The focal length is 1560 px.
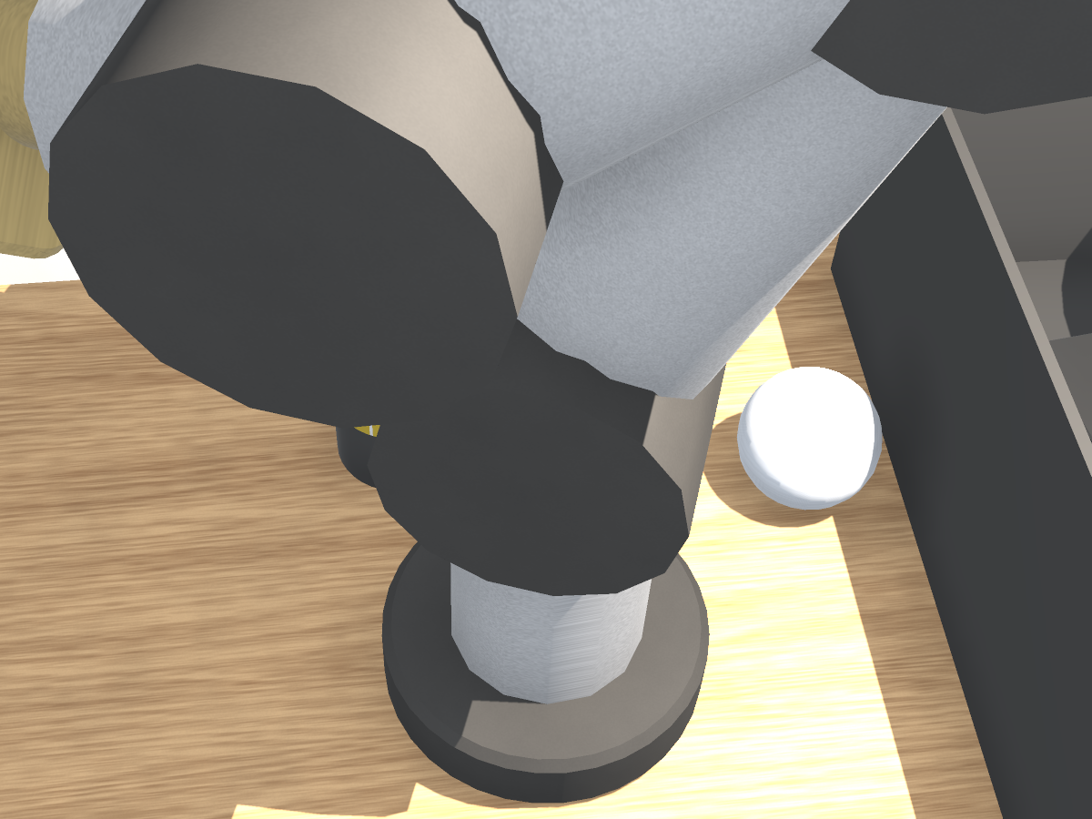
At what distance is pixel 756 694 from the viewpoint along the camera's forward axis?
2.223 feet

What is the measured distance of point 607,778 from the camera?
63.1cm

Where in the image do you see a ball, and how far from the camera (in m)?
[809,438], 0.694 m

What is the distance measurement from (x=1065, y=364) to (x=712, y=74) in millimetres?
470

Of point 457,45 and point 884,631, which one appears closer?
point 457,45

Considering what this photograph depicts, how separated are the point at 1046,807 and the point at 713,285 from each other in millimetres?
291

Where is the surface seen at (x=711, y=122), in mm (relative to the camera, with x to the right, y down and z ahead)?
(42, -72, 393)

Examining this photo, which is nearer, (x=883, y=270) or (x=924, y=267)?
(x=924, y=267)

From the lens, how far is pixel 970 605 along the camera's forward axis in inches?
26.30

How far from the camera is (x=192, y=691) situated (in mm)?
667

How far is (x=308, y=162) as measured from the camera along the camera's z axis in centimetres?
31.0

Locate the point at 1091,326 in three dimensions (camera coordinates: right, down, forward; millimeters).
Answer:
(288, -44, 822)

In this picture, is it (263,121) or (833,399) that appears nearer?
(263,121)

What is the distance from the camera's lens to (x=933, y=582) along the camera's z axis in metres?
0.713

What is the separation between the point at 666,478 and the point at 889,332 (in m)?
0.315

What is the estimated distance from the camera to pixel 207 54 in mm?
299

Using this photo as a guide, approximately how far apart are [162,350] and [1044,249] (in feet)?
1.979

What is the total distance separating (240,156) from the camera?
0.313 metres
